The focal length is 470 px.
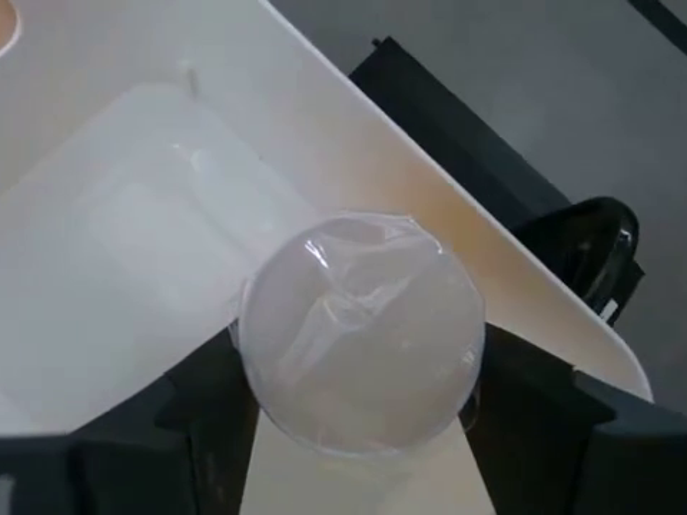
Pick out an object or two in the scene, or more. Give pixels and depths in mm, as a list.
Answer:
- white cap (362, 332): 84 mm

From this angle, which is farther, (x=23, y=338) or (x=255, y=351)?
(x=23, y=338)

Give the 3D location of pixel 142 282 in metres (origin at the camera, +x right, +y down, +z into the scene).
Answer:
(-0.076, 0.010, 0.171)

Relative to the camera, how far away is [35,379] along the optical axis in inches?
6.28

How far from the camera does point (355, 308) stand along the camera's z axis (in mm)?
85

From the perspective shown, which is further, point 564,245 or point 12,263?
point 564,245

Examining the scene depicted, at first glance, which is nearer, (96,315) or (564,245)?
(96,315)

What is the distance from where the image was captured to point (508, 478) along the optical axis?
7.9 centimetres

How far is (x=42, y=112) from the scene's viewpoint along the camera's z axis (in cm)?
15.7

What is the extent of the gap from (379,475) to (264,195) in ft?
0.39

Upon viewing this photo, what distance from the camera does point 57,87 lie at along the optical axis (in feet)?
0.51

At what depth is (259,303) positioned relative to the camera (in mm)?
87

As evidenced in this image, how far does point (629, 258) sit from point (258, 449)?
0.15 meters

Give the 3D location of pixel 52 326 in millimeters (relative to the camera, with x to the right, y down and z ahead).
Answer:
(-107, 26, 163)

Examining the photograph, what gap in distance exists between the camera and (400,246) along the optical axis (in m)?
0.09

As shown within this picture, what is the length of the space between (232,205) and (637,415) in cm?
15.1

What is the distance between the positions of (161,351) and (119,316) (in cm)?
2.0

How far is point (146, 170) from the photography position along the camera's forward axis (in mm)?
177
